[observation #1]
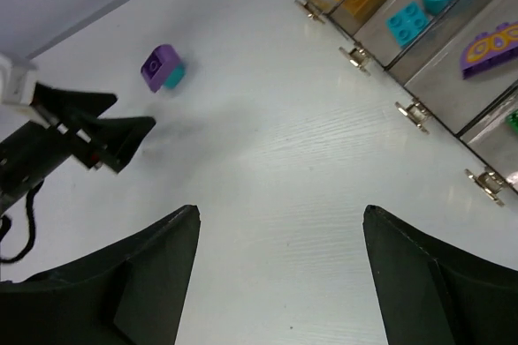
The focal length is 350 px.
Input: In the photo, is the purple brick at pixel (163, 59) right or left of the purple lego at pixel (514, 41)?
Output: left
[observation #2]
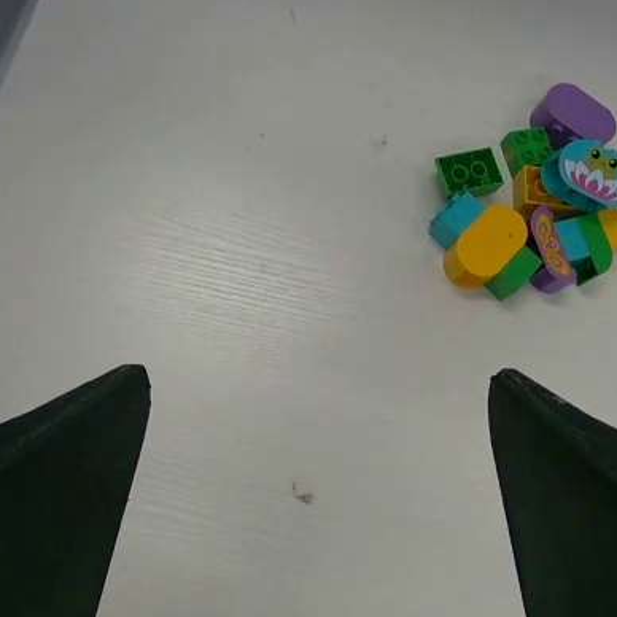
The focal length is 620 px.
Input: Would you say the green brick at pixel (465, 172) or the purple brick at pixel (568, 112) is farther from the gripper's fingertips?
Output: the purple brick
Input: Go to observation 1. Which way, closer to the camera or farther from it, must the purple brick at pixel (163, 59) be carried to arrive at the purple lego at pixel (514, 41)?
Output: closer
